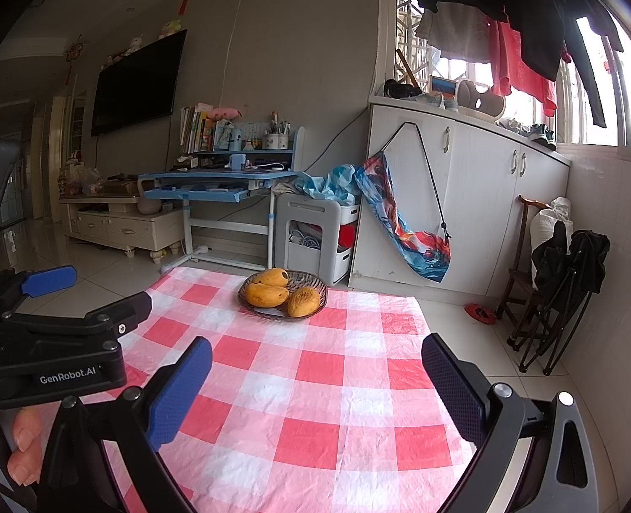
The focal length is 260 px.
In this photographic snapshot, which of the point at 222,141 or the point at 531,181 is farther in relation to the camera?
the point at 222,141

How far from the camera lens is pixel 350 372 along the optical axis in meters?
0.292

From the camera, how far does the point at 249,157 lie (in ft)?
4.613

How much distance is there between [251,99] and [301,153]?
497 mm

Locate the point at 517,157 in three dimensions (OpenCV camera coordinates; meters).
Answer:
(1.030, -0.519, 0.955)

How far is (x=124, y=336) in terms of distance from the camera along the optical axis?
285 millimetres

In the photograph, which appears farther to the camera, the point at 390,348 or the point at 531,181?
the point at 531,181

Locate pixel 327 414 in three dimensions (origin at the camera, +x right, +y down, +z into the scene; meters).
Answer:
(0.012, 0.162, 0.230)

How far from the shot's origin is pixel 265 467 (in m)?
0.166

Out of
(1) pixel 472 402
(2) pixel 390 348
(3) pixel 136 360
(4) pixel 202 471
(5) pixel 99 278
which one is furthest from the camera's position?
(5) pixel 99 278

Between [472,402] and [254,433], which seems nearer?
[472,402]

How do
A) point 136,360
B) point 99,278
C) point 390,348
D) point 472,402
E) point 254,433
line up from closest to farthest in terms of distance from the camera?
point 472,402 < point 254,433 < point 136,360 < point 390,348 < point 99,278

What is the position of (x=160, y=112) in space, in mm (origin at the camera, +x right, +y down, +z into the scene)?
(-1119, -1052, 1415)

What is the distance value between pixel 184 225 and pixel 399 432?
160.5 centimetres

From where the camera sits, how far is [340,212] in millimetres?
1157

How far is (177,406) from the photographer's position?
6.9 cm

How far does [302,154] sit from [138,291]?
118.6 cm

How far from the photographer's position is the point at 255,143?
4.567ft

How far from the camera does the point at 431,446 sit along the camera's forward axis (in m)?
0.184

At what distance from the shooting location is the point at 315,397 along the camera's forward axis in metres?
0.252

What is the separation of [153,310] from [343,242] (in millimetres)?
996

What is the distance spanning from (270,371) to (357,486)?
0.560 ft

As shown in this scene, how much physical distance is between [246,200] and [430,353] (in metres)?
1.574
